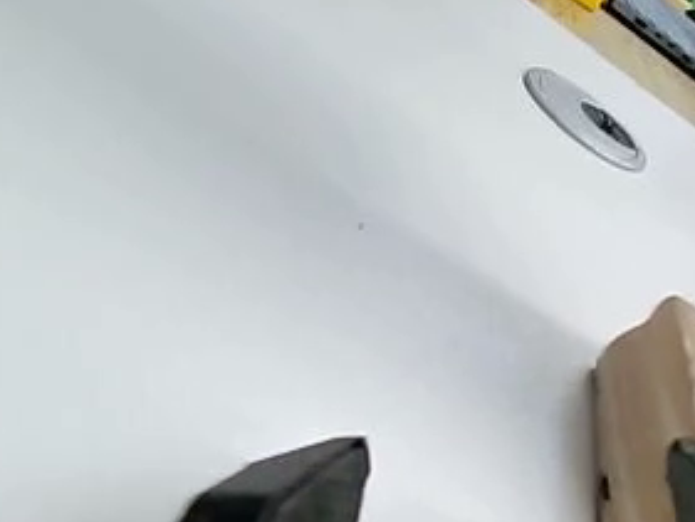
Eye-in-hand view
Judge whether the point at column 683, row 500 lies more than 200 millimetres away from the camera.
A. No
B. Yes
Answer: A
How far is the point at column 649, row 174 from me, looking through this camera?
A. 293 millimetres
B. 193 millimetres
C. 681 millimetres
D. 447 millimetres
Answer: A
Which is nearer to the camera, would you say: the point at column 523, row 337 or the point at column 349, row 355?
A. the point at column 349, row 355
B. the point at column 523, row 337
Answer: A
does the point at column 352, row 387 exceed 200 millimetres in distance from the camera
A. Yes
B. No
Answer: B
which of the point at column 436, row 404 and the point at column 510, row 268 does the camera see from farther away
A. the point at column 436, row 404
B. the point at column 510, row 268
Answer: B
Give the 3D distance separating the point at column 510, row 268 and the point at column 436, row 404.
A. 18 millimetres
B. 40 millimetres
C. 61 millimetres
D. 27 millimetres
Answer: C
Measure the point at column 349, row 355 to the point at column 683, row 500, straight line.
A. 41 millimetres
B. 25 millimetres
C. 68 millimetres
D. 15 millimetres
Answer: C
